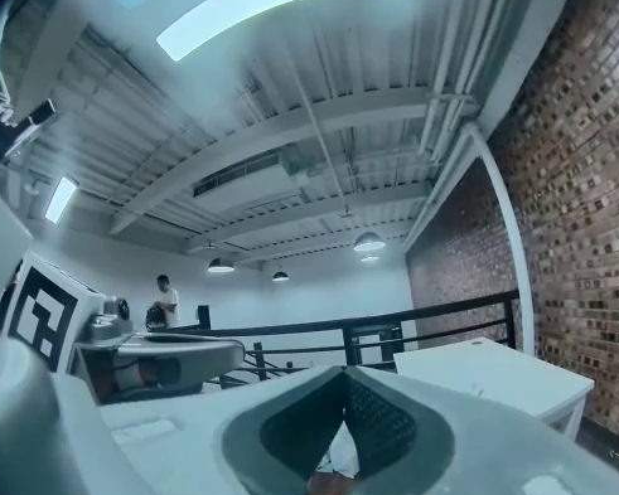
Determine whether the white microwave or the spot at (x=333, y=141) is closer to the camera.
No white microwave visible.
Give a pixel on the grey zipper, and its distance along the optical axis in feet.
Not in view.
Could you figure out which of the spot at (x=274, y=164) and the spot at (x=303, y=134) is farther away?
spot at (x=274, y=164)
